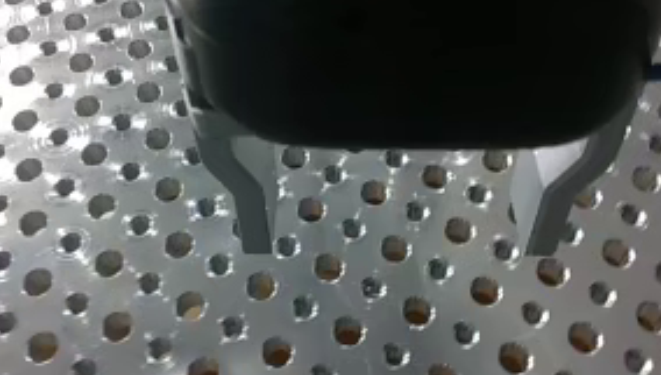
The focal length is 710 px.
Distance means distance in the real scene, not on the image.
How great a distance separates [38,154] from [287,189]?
0.266ft

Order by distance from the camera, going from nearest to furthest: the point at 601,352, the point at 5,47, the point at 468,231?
the point at 601,352 < the point at 468,231 < the point at 5,47

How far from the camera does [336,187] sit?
0.710 feet

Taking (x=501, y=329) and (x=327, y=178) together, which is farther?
(x=327, y=178)

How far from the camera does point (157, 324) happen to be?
0.196 m

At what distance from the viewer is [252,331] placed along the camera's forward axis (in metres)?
0.193

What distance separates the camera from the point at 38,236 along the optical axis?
8.35 inches

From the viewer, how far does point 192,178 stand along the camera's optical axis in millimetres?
221

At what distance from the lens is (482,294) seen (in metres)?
0.201

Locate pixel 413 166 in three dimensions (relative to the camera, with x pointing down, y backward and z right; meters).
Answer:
(-0.007, -0.219, 0.026)

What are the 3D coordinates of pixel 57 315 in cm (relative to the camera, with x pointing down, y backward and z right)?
(3.6, -19.8, -7.6)

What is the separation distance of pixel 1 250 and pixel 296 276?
0.088 meters

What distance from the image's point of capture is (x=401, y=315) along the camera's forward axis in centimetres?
19.4

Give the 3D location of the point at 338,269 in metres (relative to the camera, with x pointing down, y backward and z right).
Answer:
(0.024, -0.203, 0.002)

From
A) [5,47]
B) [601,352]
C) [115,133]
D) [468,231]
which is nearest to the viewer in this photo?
[601,352]

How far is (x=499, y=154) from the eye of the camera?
22.1 cm

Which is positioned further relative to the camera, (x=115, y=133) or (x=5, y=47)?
(x=5, y=47)

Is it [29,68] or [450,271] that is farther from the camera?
[29,68]

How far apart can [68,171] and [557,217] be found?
15.2cm

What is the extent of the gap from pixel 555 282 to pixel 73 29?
0.186 metres

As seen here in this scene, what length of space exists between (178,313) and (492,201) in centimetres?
9.7

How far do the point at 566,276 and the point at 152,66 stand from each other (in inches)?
5.98

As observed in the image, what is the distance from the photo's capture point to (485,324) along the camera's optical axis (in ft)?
0.627
